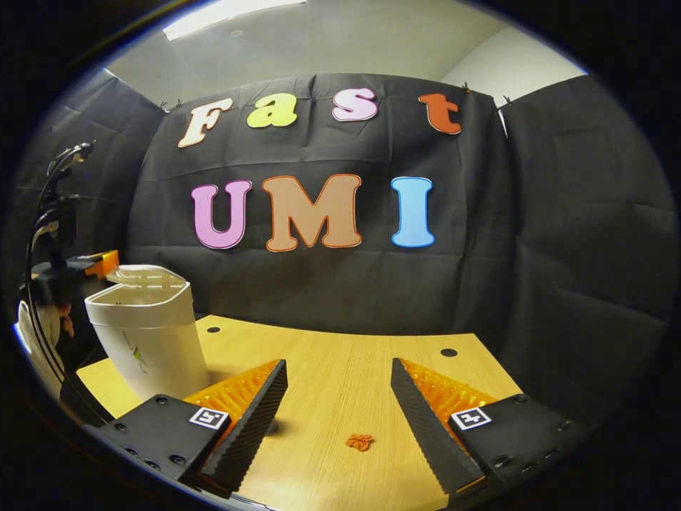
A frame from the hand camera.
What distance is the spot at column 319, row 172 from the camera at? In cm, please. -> 85.8 centimetres
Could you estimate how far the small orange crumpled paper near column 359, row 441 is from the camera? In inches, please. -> 11.1 inches
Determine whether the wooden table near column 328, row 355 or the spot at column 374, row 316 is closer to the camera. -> the wooden table near column 328, row 355
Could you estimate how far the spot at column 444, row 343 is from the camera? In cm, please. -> 71.0 centimetres
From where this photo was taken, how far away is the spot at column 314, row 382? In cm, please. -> 49.9 centimetres
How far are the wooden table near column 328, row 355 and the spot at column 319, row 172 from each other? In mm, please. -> 745 millimetres
